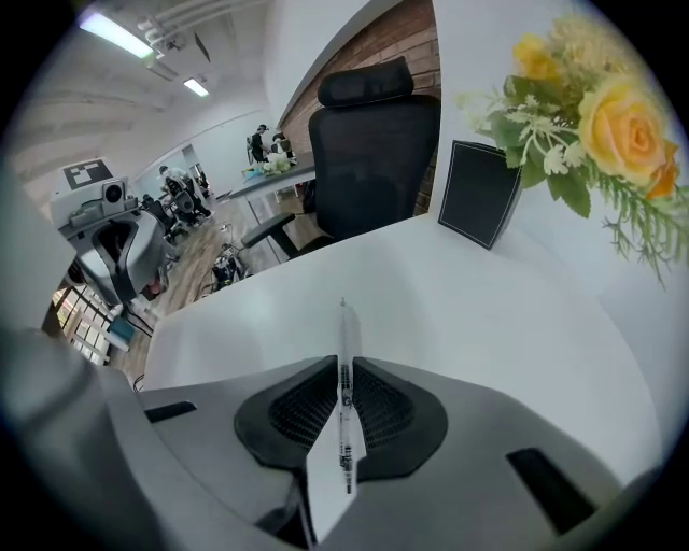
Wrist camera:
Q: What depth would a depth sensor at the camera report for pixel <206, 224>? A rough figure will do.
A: That's 2.61 metres.
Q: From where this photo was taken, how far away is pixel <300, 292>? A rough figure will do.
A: Somewhere near 0.17 metres.
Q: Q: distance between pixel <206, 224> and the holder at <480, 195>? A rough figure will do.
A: It's about 4.00 metres.
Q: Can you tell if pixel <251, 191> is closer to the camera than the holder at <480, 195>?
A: no
